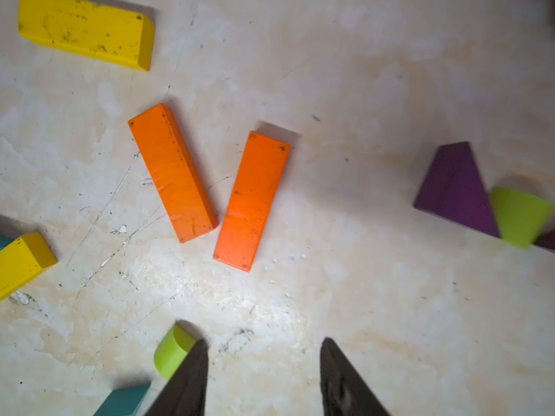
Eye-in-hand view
### What's the horizontal offset of the lime stub at <520, 216> from the tool tip in this view in inches? Round it.
right by 7 inches

### How far forward along the approach axis does the lime stub at <520, 216> sit relative to the gripper's fingertips in inches? Round it.
3 inches

